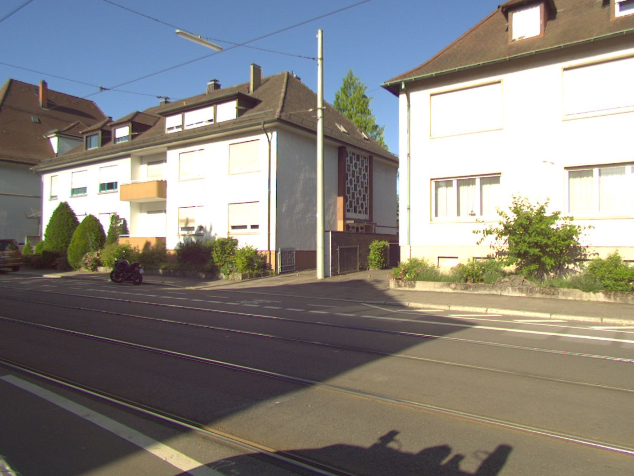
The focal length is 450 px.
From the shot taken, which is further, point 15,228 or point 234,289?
point 15,228

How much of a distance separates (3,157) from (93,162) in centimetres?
1584

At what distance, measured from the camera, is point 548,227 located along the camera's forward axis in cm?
1271

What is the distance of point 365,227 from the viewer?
89.6 ft

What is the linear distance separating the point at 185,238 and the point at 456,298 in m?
16.3

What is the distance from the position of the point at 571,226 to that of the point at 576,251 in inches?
61.8

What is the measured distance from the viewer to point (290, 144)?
2195 centimetres

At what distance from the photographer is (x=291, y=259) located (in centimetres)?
2185

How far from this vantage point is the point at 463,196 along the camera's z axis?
16.2m

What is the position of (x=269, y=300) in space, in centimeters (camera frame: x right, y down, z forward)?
(-145, 187, 1392)

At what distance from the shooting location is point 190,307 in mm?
11807

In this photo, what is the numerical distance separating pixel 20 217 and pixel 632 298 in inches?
1771

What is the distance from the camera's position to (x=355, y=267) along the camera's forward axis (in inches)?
812

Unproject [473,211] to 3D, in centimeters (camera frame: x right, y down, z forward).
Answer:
(568, -92, 1584)

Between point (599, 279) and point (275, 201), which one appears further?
point (275, 201)

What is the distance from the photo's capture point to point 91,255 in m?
27.1

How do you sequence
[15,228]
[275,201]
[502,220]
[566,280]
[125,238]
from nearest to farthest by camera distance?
[566,280] < [502,220] < [275,201] < [125,238] < [15,228]

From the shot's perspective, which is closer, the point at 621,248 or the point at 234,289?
the point at 621,248

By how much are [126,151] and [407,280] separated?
20.7m

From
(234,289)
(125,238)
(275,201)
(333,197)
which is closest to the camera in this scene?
(234,289)

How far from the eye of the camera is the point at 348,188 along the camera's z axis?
25643mm

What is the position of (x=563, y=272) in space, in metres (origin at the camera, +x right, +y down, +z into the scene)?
(7.73, 1.06, 13.63)

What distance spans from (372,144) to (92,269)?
18.8 meters
